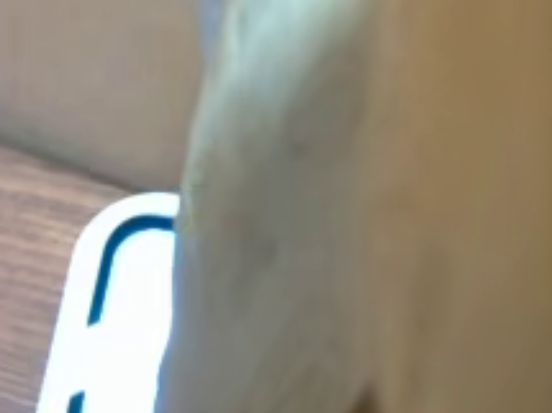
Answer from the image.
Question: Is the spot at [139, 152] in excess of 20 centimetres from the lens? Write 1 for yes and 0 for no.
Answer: 1

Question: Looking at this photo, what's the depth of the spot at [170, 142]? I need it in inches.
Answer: It's about 14.5 inches away.

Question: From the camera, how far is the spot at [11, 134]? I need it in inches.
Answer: Roughly 16.2 inches from the viewpoint.

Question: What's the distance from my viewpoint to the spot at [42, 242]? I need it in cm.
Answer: About 38.7 centimetres from the camera.

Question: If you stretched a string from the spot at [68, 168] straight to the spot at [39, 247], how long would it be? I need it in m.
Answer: Around 0.042 metres, point to point.

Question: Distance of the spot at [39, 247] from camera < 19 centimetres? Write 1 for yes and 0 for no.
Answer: 0

